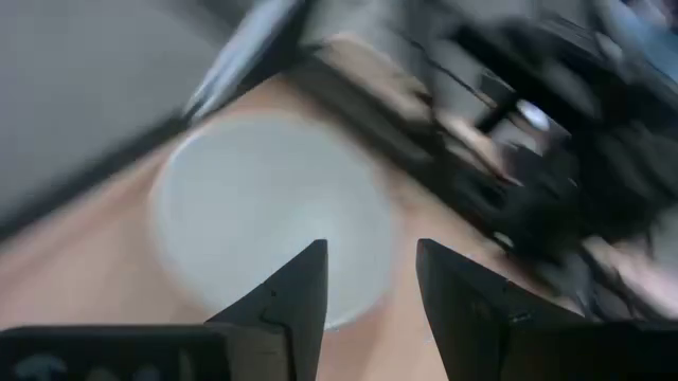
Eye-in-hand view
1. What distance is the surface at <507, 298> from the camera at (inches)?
Approximately 2.6 inches.
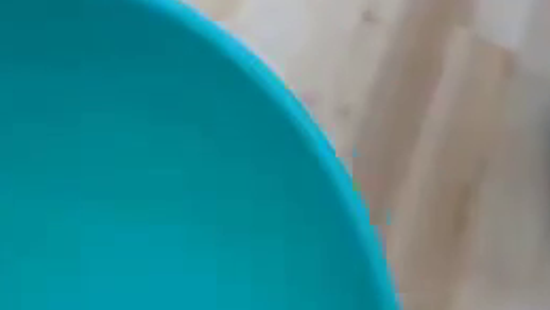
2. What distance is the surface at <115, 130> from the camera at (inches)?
Approximately 5.2 inches.
